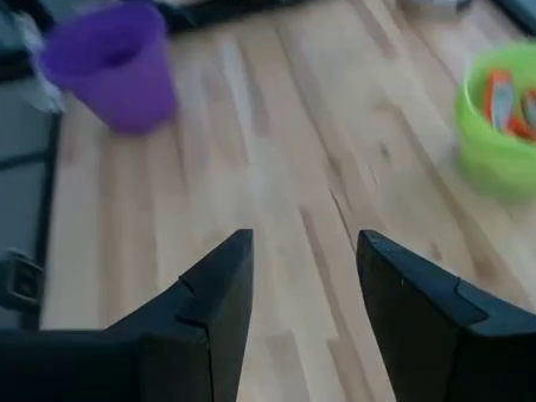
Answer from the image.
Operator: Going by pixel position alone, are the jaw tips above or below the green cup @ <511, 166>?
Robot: below
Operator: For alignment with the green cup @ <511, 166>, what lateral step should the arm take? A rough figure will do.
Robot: right: 22 centimetres
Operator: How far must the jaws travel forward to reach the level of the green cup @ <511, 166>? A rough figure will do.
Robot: 26 centimetres
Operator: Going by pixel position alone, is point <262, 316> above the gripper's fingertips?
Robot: no
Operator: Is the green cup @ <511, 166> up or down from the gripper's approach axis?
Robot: down
